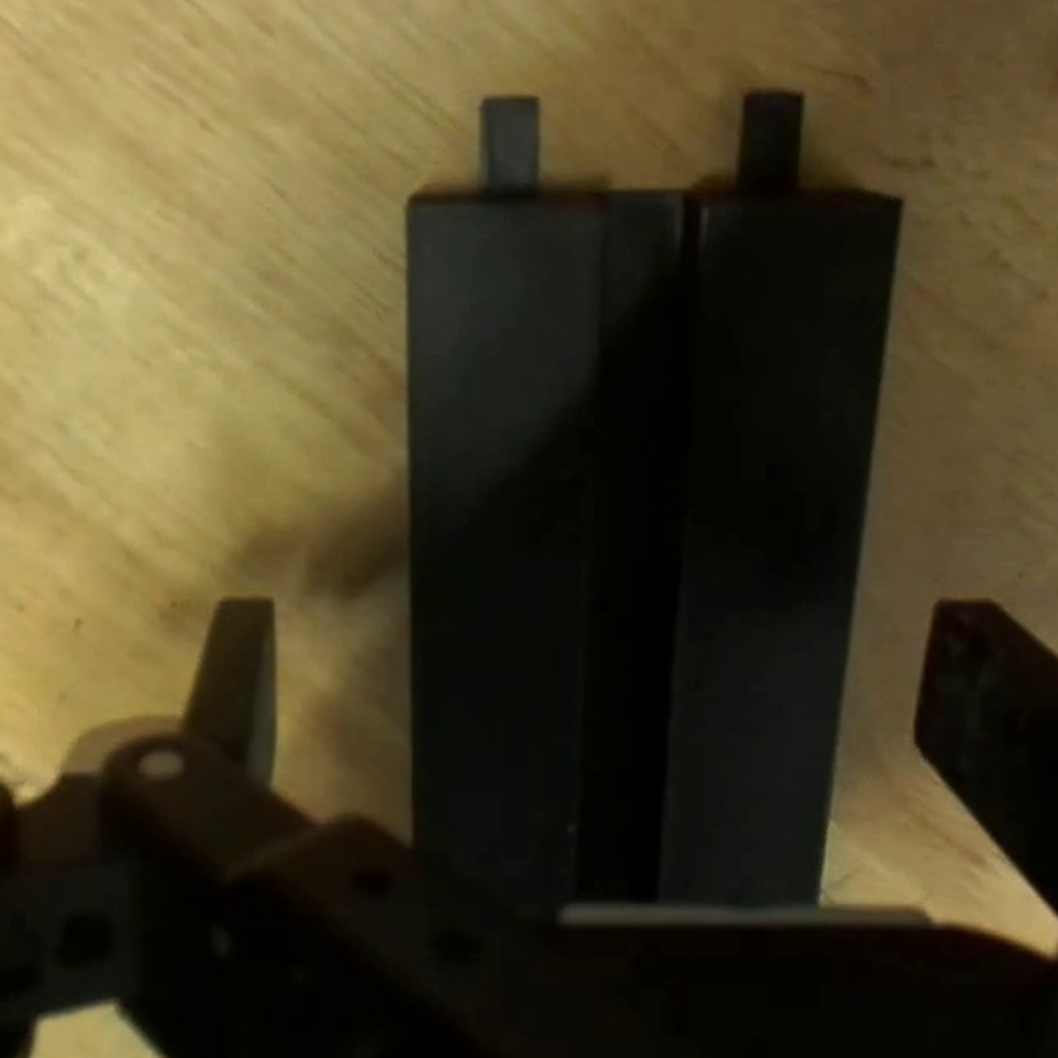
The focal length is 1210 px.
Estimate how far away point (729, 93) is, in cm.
16.7
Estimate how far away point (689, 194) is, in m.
0.162
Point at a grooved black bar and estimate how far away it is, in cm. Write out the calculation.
Position in the image: (792, 278)
Edge pixels: (684, 542), (856, 551)
Size in the image = sqrt((856 - 684)^2 + (551 - 542)^2) = 172 px
Real size ≈ 2.3 cm
Distance = focal length * real size / size in the image = 1210 * 2.3 / 172 = 16.2 cm
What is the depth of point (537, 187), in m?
0.168
